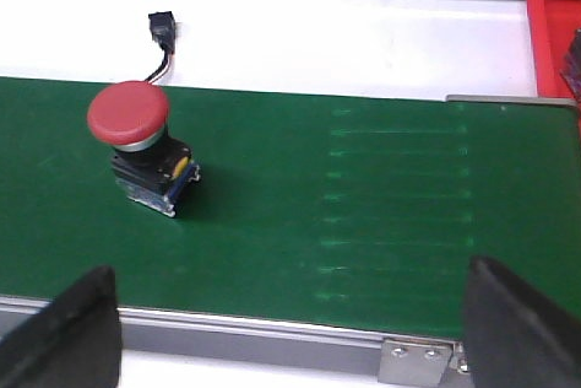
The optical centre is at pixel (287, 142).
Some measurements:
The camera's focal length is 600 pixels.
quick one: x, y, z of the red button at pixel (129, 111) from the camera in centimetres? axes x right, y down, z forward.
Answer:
(-7.6, -1.5, 28.8)
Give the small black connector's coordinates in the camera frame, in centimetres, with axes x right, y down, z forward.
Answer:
(-10.6, -10.2, 51.0)
